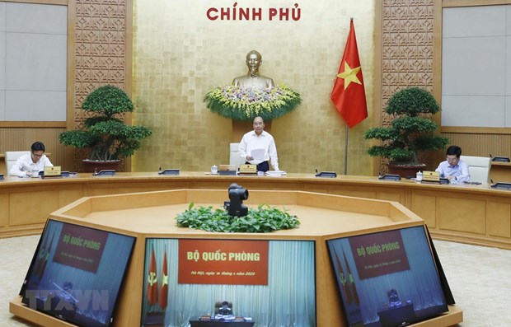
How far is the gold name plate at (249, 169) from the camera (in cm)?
710.5
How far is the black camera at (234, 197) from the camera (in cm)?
338.3
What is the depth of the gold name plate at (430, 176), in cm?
660.2
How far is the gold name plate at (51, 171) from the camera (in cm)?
666.4
